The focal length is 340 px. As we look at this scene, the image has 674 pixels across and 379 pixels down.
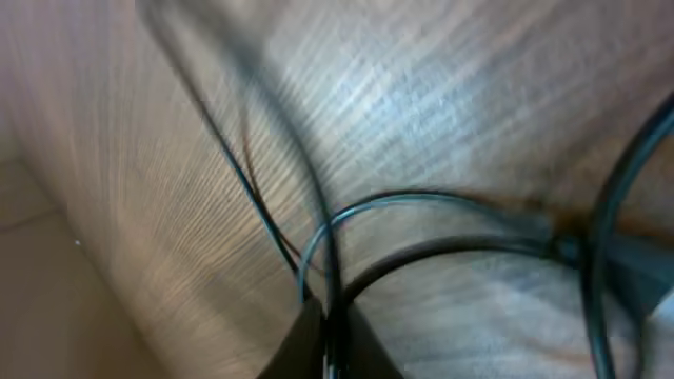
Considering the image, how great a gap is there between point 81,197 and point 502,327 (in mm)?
487

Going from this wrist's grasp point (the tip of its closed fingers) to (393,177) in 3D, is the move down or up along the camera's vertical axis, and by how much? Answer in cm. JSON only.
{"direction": "up", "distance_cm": 3.8}

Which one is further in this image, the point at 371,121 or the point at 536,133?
the point at 371,121

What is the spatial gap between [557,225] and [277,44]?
0.101 metres

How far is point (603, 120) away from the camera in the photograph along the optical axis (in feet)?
0.231

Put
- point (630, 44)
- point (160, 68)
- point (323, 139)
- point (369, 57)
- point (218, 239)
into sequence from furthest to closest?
point (218, 239), point (160, 68), point (323, 139), point (369, 57), point (630, 44)

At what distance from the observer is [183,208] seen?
23.1 centimetres

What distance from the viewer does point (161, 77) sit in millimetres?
176

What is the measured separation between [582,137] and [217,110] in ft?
0.453

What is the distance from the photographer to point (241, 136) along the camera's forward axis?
6.05 inches

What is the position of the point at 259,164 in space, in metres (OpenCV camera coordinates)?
(-0.033, -0.011, 0.154)

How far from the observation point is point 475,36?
7.9 centimetres

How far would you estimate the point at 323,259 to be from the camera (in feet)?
0.505

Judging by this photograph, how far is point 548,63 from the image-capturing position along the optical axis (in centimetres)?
7.2

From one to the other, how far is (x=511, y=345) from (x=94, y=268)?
687mm

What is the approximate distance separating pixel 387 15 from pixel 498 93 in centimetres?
3.5

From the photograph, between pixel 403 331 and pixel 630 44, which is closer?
pixel 630 44

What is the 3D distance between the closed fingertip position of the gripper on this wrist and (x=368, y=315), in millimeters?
62

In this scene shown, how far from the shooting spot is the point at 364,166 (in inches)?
4.58

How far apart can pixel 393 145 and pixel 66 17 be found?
24.3cm

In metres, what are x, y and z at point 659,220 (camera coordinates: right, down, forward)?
(0.069, 0.007, 0.071)

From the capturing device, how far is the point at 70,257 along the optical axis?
0.582 metres

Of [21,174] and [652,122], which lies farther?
[21,174]

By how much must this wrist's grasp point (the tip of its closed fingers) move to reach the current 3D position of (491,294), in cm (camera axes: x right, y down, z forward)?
(4.9, -0.2, 1.1)

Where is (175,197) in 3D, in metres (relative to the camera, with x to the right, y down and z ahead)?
(-0.108, 0.006, 0.232)

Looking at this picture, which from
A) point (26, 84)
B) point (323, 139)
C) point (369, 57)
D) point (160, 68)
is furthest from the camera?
point (26, 84)

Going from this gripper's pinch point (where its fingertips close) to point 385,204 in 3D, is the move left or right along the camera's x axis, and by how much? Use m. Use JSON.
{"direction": "right", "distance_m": 0.018}
